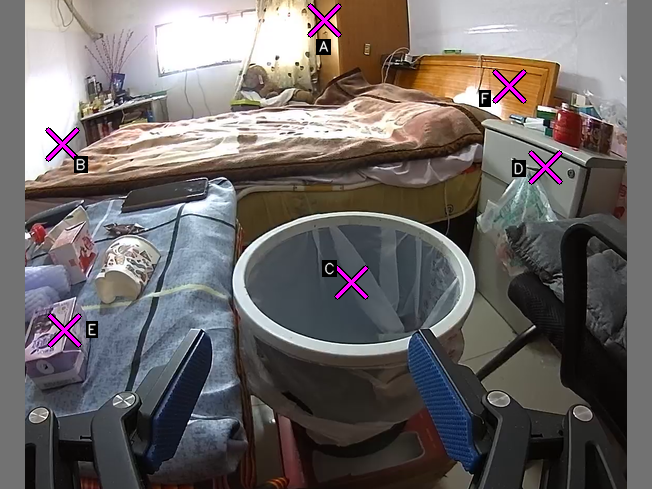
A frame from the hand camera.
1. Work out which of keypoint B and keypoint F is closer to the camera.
keypoint F
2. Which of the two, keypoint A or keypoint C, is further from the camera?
keypoint A
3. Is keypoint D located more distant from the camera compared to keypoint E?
yep
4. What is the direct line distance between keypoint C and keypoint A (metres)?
2.53
